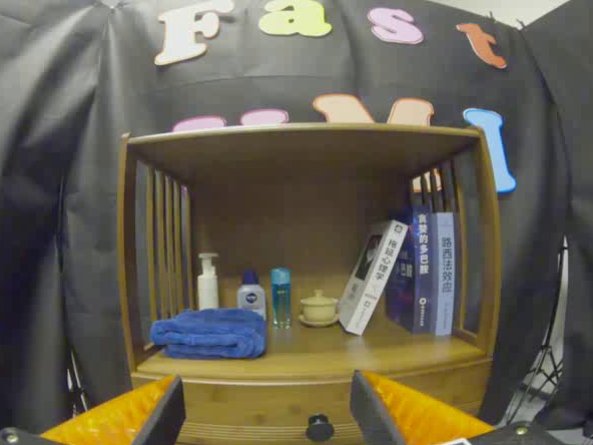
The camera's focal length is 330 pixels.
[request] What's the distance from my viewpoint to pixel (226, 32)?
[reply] 34.7 inches
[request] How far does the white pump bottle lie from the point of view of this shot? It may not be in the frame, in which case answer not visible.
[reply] 26.2 inches
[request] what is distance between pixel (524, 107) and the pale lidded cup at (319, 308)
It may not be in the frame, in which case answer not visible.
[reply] 42.3 inches
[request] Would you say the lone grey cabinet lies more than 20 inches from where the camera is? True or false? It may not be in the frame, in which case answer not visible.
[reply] not visible
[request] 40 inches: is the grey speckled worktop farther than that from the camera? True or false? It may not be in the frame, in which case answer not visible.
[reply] not visible
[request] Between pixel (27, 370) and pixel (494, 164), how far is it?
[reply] 57.8 inches
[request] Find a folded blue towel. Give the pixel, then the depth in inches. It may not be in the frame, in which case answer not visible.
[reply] (211, 333), 17.8 inches
